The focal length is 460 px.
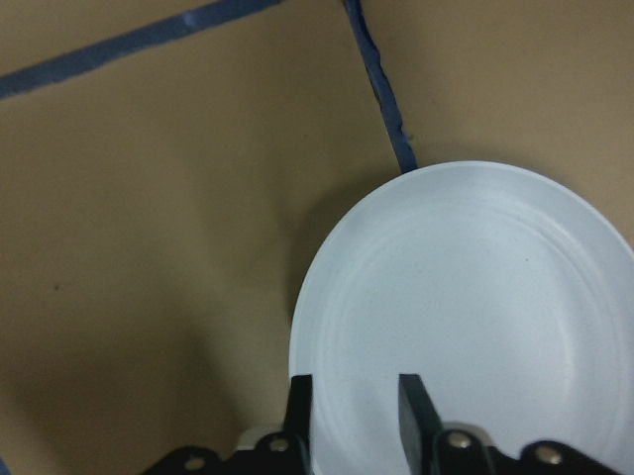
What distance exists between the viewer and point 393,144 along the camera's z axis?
0.846 ft

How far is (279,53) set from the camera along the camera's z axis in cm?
23.9

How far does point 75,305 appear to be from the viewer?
22.9 cm

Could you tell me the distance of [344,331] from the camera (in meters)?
0.257

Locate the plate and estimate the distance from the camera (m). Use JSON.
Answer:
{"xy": [475, 317], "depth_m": 0.273}

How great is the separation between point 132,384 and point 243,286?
76mm

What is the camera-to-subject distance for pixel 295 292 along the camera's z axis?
0.253m

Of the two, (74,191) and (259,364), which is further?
(259,364)

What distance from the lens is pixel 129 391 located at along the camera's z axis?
0.239m

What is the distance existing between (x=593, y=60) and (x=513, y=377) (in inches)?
7.90

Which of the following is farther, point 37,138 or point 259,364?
point 259,364

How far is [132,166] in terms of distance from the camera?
228 mm

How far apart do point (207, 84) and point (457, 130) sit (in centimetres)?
14.1

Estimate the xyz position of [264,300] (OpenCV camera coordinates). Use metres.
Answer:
(-0.031, 0.035, 0.250)

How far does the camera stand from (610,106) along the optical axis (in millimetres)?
287

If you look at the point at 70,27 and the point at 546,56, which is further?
the point at 546,56

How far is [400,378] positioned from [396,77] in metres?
0.165

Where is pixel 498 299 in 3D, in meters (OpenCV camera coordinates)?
(0.106, 0.038, 0.275)
